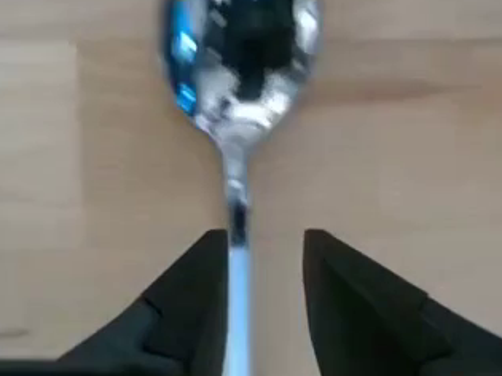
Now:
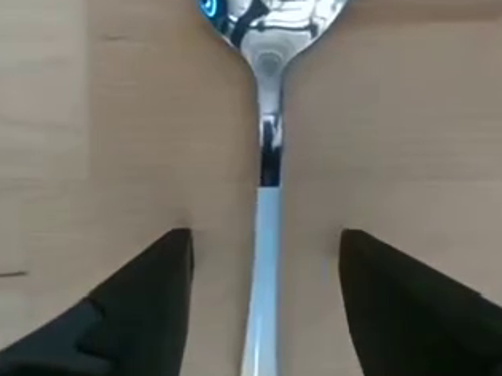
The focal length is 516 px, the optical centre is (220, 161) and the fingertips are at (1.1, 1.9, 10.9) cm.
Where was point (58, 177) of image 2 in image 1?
[56, 245]
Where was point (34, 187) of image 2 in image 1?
[35, 254]
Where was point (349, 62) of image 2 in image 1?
[303, 138]
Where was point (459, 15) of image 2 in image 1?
[392, 95]
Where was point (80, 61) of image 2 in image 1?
[74, 146]
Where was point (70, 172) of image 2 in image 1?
[67, 241]
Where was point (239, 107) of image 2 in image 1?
[210, 180]
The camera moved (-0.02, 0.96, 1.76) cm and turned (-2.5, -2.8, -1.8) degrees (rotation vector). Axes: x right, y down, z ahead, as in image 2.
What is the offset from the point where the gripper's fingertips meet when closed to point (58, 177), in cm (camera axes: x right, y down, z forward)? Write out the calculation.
In image 1: (56, 245)
Lens distortion: small
With the camera's turn undone = (56, 245) rotated by (2.5, 2.8, 1.8) degrees = (82, 216)
Disparity in y = 216 - 177 = 39 px
Pixels from centre = 216 - 161 = 55 px
Depth = (focal length × move down - pixels from centre × move ahead) / disparity = (516 × 0.96 - 55 × 1.76) / 39 = (495.36 - 96.8) / 39 = 398.56 / 39 = 10.2 cm
Right of the camera = (x - centre x) × depth / focal length = (58 - 220) × 10.2 / 516 = -3.2 cm
Down from the camera = (y - centre y) × depth / focal length = (177 - 161) × 10.2 / 516 = 0.3 cm
Offset = (right, down, depth) - fingertips = (-3.2, 0.3, 10.2) - (1.1, 1.9, 10.9) = (-4.3, -1.6, -0.7) cm
Would the fingertips close on that exact spot? maybe
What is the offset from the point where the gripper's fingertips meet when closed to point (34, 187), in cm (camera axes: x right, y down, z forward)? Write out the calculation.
In image 1: (35, 254)
Lens distortion: small
With the camera's turn undone = (35, 254) rotated by (2.5, 2.8, 1.8) degrees = (62, 224)
Disparity in y = 224 - 187 = 37 px
Pixels from centre = 224 - 161 = 63 px
Depth = (focal length × move down - pixels from centre × move ahead) / disparity = (516 × 0.96 - 63 × 1.76) / 37 = (495.36 - 110.88) / 37 = 384.48 / 37 = 10.4 cm
Right of the camera = (x - centre x) × depth / focal length = (34 - 220) × 10.4 / 516 = -3.7 cm
Down from the camera = (y - centre y) × depth / focal length = (187 - 161) × 10.4 / 516 = 0.5 cm
Offset = (right, down, depth) - fingertips = (-3.7, 0.5, 10.4) - (1.1, 1.9, 10.9) = (-4.8, -1.4, -0.5) cm
Would the fingertips close on that exact spot? maybe
